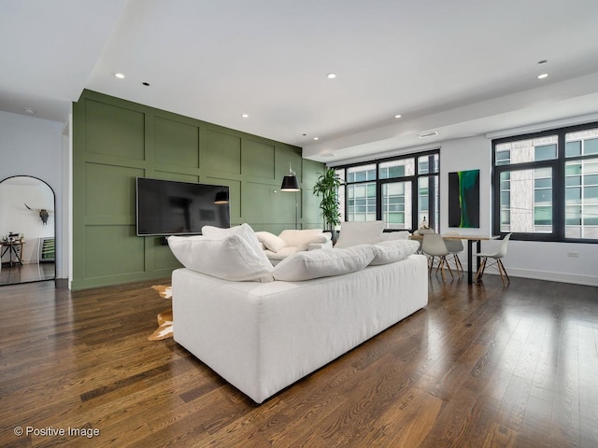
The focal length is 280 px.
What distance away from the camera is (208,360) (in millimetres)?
1771

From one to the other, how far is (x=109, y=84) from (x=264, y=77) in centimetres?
221

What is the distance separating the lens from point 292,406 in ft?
4.75

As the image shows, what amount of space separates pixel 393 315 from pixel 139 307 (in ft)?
9.03

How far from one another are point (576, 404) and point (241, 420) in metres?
1.76

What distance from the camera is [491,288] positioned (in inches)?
159

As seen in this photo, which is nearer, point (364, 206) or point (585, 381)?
point (585, 381)

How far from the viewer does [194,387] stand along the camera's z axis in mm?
1615

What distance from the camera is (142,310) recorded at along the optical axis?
10.0ft

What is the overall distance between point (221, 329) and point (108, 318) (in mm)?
1875

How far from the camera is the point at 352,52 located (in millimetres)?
3090

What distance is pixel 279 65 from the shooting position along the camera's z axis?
3.36 m

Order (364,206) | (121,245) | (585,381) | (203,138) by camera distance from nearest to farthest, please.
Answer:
(585,381) → (121,245) → (203,138) → (364,206)

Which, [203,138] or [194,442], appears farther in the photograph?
[203,138]

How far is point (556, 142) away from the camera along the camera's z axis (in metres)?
4.72

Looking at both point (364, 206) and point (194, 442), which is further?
point (364, 206)

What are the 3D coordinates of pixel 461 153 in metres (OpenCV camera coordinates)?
(3.28, -1.43, 5.59)

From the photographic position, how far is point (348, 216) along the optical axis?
7.87m

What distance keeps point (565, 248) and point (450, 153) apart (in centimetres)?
253

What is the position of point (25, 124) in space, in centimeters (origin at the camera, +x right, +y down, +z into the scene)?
(-441, -160, 446)

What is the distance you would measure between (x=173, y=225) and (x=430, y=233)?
4441 millimetres

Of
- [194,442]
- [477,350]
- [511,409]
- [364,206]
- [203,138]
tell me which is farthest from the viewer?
[364,206]

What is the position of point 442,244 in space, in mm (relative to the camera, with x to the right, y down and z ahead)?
(2394, 335, 4617)
